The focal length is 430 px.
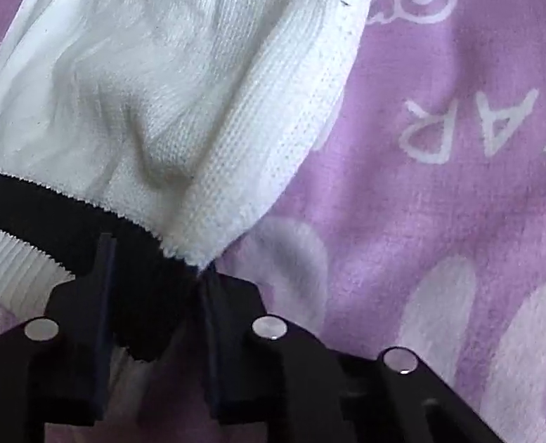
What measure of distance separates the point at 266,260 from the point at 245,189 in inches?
0.83

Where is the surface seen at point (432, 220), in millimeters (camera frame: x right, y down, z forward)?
(39, 1, 99)

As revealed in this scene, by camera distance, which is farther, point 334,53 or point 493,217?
point 334,53

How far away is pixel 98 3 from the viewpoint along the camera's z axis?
23.7 cm

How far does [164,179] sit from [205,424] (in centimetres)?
7.5

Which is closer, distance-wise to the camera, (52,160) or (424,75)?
(424,75)

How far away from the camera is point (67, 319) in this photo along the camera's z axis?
0.082m

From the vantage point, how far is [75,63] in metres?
0.199

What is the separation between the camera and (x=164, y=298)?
0.343 feet

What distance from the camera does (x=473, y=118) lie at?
102 mm

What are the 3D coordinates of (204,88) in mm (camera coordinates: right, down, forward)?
(-23, -45, 140)

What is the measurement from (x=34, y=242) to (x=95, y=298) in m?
0.078

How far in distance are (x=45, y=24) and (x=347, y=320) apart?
0.282 meters

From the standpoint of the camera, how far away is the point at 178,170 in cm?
12.7

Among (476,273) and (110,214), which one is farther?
(110,214)

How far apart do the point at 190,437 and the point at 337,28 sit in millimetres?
122

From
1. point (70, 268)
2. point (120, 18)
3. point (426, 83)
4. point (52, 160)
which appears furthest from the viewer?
point (120, 18)

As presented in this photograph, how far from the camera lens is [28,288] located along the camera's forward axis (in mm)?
140

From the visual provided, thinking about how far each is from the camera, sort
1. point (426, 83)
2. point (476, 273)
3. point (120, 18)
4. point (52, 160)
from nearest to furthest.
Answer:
1. point (476, 273)
2. point (426, 83)
3. point (52, 160)
4. point (120, 18)

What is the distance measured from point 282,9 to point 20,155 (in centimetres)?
14.7

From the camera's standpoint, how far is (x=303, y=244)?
112mm

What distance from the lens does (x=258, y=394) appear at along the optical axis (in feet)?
0.235

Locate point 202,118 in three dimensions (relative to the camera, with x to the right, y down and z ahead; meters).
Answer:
(-0.021, -0.032, 0.130)
